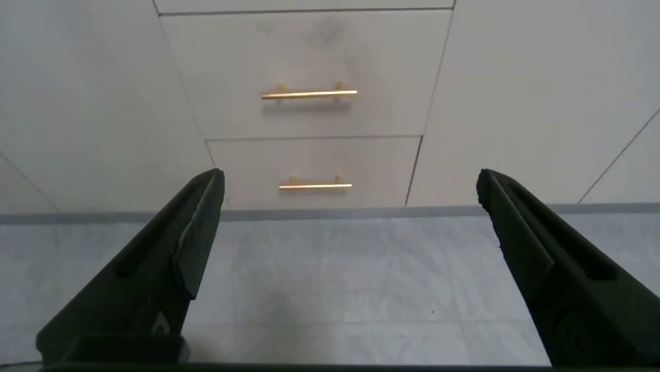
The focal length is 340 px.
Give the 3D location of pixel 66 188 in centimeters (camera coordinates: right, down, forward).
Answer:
(-54.8, 1.0, 70.0)

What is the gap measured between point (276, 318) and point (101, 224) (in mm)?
532

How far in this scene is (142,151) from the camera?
24.75 inches

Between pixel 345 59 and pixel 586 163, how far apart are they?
56.4 centimetres

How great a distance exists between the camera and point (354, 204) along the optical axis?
2.489 feet

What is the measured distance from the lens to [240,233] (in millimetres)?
843

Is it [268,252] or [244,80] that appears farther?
[268,252]

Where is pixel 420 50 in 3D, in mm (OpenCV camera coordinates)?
(132, -194, 490)

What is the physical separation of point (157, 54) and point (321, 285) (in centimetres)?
54.7

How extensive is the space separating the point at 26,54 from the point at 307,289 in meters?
0.633

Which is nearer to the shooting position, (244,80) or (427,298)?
(244,80)

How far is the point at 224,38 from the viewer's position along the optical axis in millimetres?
468

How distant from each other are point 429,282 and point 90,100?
0.751m

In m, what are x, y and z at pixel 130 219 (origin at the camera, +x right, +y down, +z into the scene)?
(-0.508, 0.091, 0.861)

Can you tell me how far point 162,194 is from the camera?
2.369 ft

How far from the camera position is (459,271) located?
2.606 ft

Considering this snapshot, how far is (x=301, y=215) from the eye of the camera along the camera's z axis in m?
0.866

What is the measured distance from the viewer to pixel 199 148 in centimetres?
62.4

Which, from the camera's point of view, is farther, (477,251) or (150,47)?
(477,251)

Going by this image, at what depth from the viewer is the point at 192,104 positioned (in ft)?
1.808

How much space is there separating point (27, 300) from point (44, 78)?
52.6 centimetres
